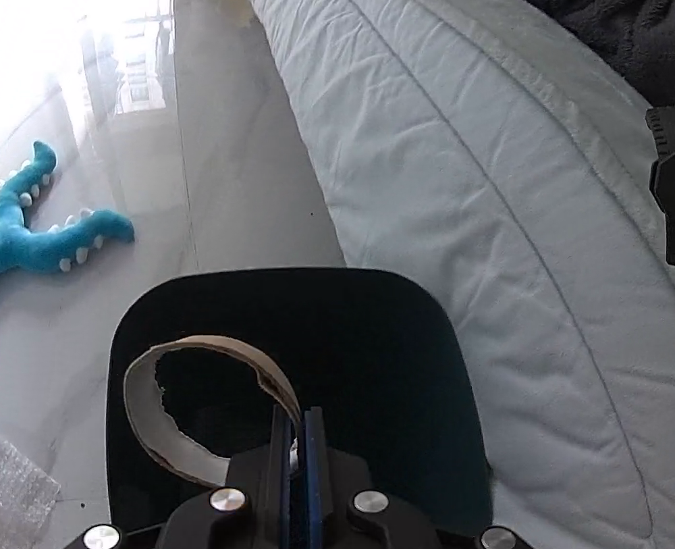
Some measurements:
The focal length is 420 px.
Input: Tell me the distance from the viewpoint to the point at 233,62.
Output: 84cm.
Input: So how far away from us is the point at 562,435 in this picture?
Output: 18cm.
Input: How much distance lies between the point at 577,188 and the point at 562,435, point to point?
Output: 13cm.
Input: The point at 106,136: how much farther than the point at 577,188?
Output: 45cm.
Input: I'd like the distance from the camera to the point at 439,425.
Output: 28cm.
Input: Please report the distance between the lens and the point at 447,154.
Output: 25cm.
